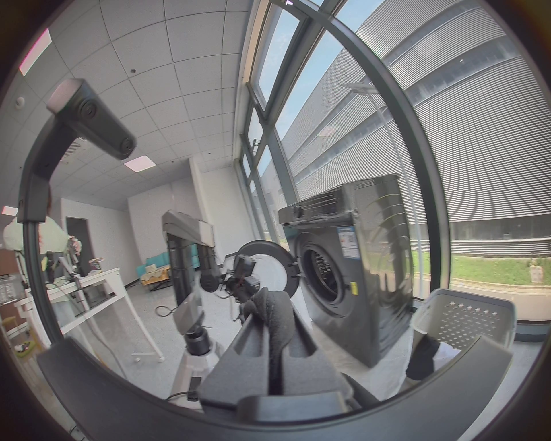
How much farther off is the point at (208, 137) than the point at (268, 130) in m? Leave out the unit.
1.2

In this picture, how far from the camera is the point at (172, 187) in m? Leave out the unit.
4.6

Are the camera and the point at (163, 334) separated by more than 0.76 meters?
yes

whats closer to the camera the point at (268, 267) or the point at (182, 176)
point at (268, 267)

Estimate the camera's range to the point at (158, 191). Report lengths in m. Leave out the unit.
4.4

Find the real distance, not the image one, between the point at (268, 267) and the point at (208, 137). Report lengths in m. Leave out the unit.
3.6

